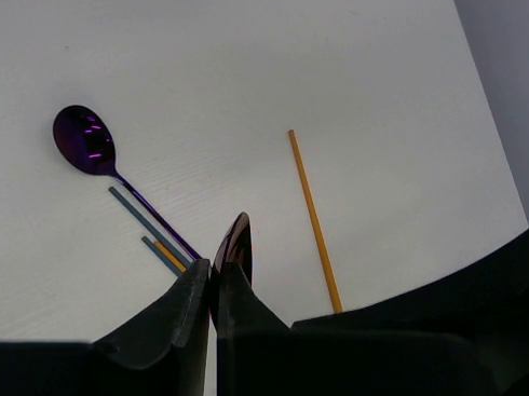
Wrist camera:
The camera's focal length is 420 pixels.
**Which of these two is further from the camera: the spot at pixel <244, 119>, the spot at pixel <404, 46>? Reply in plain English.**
Comparing how far the spot at pixel <244, 119> and the spot at pixel <404, 46> are from the camera, the farther is the spot at pixel <404, 46>.

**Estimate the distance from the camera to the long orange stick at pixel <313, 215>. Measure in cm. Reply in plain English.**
In camera coordinates, the long orange stick at pixel <313, 215> has a depth of 40.1 cm.

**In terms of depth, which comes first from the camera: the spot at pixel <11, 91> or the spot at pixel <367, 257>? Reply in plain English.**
In the depth comparison of the spot at pixel <11, 91> and the spot at pixel <367, 257>, the closer one is the spot at pixel <11, 91>.

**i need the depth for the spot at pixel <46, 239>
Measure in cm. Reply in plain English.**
The distance from the camera to the spot at pixel <46, 239> is 28.1 cm.

